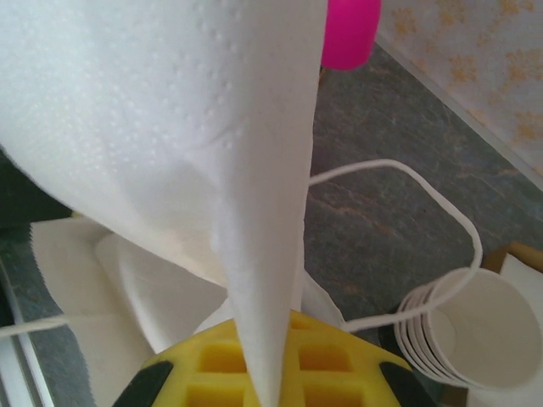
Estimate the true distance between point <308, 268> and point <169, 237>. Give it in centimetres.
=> ~38 centimetres
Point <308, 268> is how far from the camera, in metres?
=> ~0.44 metres
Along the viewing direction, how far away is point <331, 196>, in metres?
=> ~0.49 metres
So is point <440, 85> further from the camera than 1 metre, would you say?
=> No
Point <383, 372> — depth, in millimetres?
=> ~60 millimetres
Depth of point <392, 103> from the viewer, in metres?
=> ~0.57 metres
